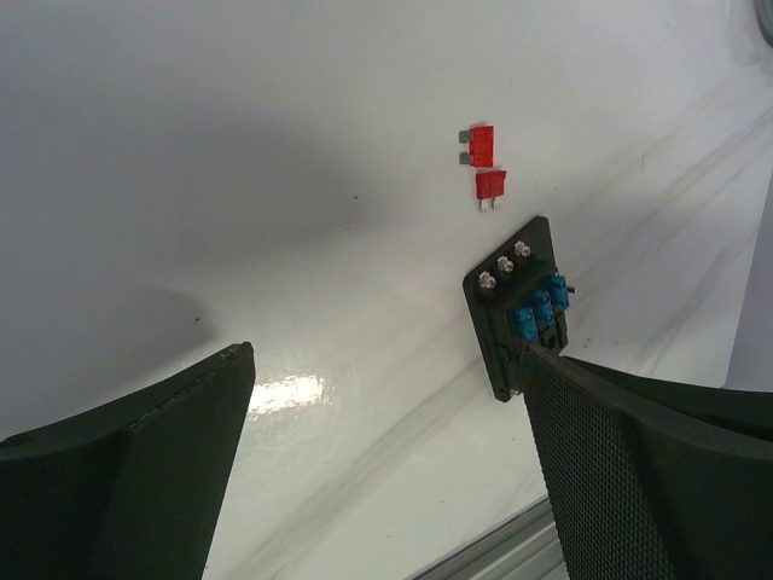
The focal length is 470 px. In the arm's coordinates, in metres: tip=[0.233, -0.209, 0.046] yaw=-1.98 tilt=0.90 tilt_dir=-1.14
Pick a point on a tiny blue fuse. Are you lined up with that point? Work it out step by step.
Tiny blue fuse: at (524, 314)
Going straight down, the gripper lands at: (302, 319)
Gap right in the picture ≈ 0.107 m
Gap up in the picture ≈ -0.013 m
Picture right, in the arm's axes = (cos(yaw), sin(yaw)) = (cos(-1.98), sin(-1.98)) = (-0.398, -0.917)
Picture up, in the arm's axes = (-sin(yaw), cos(yaw)) = (0.917, -0.398)
Move = gap right * picture right + gap up * picture up = 0.107 * (-0.398, -0.917) + (-0.013) * (0.917, -0.398) = (-0.055, -0.093) m
New position = tip + move = (0.233, -0.209) + (-0.055, -0.093) = (0.178, -0.302) m
Length of the move = sqrt((-0.055)^2 + (-0.093)^2) = 0.108 m
Lined up (within 0.02 m)? 0.108 >= 0.02, so no
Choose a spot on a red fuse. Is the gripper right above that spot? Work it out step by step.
Red fuse: at (489, 181)
Going straight down, the gripper lands at: (302, 319)
Gap right in the picture ≈ 0.103 m
Gap up in the picture ≈ 0.049 m
Picture right, in the arm's axes = (cos(yaw), sin(yaw)) = (cos(-1.98), sin(-1.98)) = (-0.398, -0.917)
Picture up, in the arm's axes = (-sin(yaw), cos(yaw)) = (0.917, -0.398)
Move = gap right * picture right + gap up * picture up = 0.103 * (-0.398, -0.917) + 0.049 * (0.917, -0.398) = (0.004, -0.114) m
New position = tip + move = (0.233, -0.209) + (0.004, -0.114) = (0.237, -0.323) m
Length of the move = sqrt(0.004^2 + (-0.114)^2) = 0.114 m
Lined up (within 0.02 m)? 0.114 >= 0.02, so no
